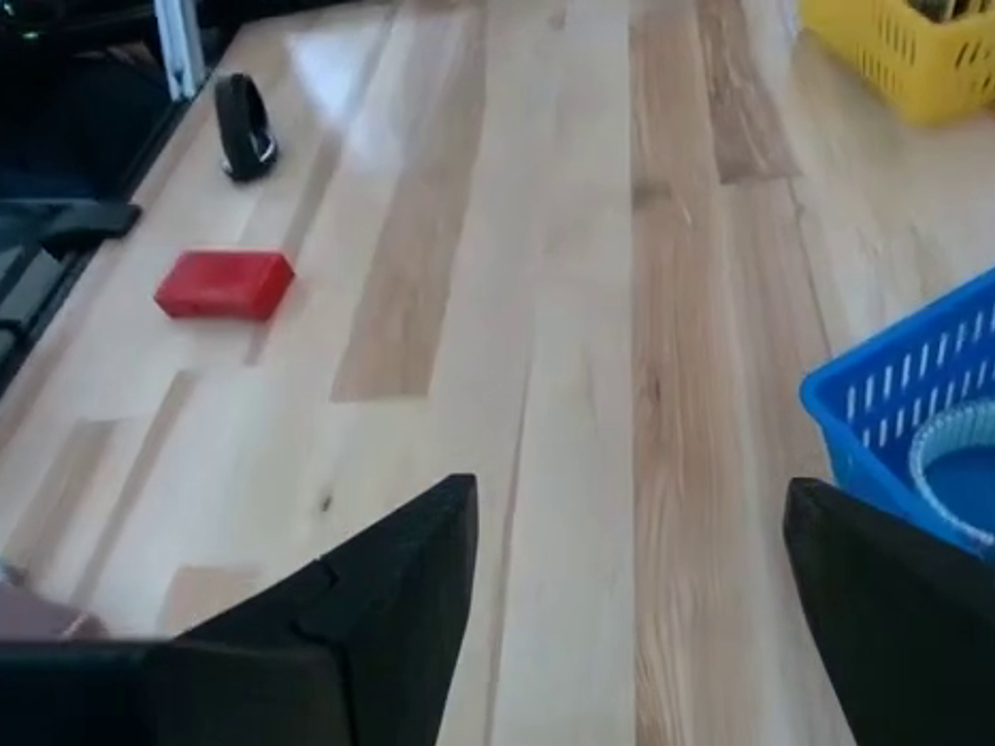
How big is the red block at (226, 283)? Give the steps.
Real span ≈ 6.5 cm
Edge pixels: (165, 281), (289, 287)
Apparent span = √((289 − 165)² + (287 − 281)²) = 124 px
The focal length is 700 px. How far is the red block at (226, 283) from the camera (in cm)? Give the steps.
Distance from the camera = focal length × real span ÷ apparent span = 700 × 6.5 ÷ 124 = 36.7 cm
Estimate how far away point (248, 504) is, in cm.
28.0
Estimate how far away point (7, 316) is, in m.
0.385
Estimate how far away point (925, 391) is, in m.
0.224
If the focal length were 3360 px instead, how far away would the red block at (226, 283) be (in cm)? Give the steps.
Distance from the camera = focal length × real span ÷ apparent span = 3360 × 6.5 ÷ 124 = 176.1 cm
